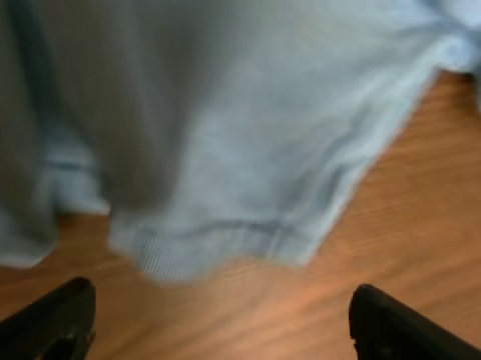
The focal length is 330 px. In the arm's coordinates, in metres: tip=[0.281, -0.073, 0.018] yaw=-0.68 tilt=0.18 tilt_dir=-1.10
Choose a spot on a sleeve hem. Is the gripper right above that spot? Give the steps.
Sleeve hem: pixel (203, 240)
Going straight down, the gripper lands at: (210, 231)
Gap right in the image ~ -0.002 m
Gap up in the image ~ -0.003 m
Image right, in the arm's axes = (cos(yaw), sin(yaw)) = (cos(-0.68), sin(-0.68)) = (0.778, -0.629)
Image up, in the arm's axes = (-sin(yaw), cos(yaw)) = (0.629, 0.778)
Move = gap right * image right + gap up * image up = -0.002 * (0.778, -0.629) + (-0.003) * (0.629, 0.778) = (-0.003, -0.001) m
Goal = tip + move = (0.281, -0.073) + (-0.003, -0.001) = (0.278, -0.074) m
Distance to move = sqrt((-0.003)**2 + (-0.001)**2) = 0.003 m
Lined up (within 0.02 m)? 0.003 < 0.02, so yes
